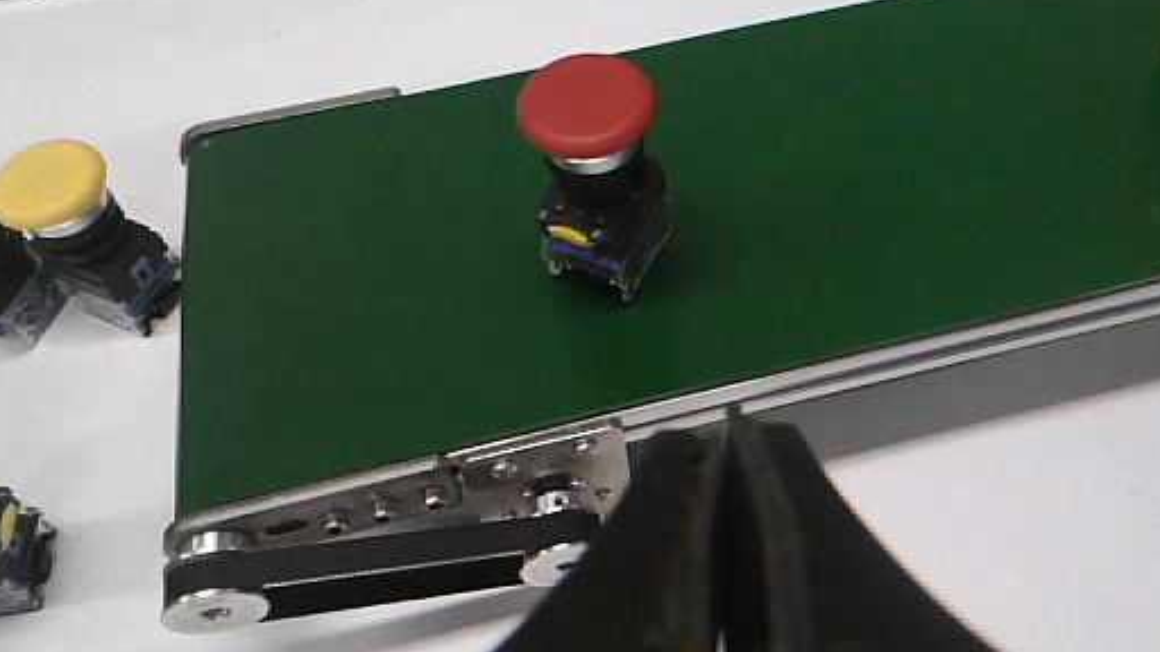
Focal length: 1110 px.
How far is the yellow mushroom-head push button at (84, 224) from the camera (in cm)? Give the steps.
Actual span ≈ 7.8 cm
Opposite edges: (18, 155), (168, 312)
Apparent span = √((168 - 18)² + (312 - 155)²) = 217 px
Depth = focal length · actual span / apparent span = 1110 · 7.8 / 217 = 39.9 cm
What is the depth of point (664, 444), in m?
0.113
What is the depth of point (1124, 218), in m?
0.363
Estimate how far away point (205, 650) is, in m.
0.361
